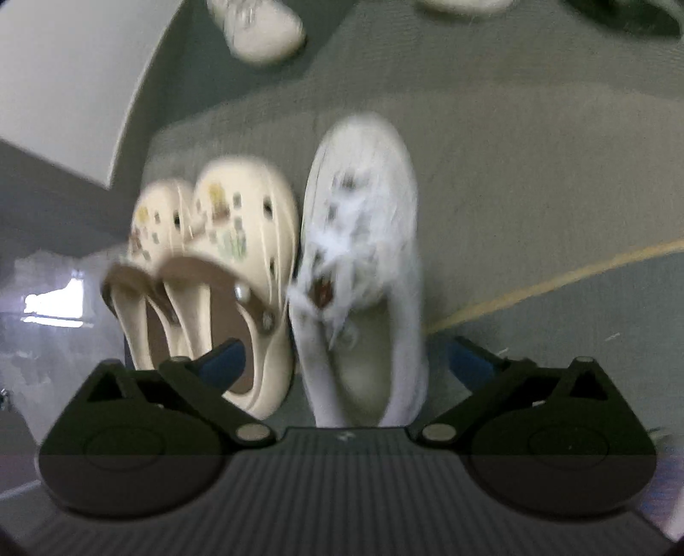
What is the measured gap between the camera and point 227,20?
34.7 centimetres

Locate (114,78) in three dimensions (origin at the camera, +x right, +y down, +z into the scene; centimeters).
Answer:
(-38.0, -31.0, 34.6)

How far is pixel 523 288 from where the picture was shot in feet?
0.80

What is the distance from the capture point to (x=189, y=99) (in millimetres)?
419

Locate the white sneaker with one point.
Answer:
[364,265]

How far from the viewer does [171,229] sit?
0.29 metres

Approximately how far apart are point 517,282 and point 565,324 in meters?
0.06

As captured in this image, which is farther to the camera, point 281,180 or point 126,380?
point 281,180

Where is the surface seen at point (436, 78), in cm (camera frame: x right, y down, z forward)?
(9.9, -20.8, 29.8)

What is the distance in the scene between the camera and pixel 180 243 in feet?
0.97

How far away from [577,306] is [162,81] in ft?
2.28

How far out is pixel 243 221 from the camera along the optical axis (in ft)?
0.84

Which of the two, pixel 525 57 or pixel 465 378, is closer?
pixel 465 378

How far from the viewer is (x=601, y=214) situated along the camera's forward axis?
226 mm

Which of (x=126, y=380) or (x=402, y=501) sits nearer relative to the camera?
(x=402, y=501)

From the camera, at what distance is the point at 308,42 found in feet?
1.20

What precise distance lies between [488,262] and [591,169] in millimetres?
152

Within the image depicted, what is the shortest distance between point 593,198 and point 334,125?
28.0 cm
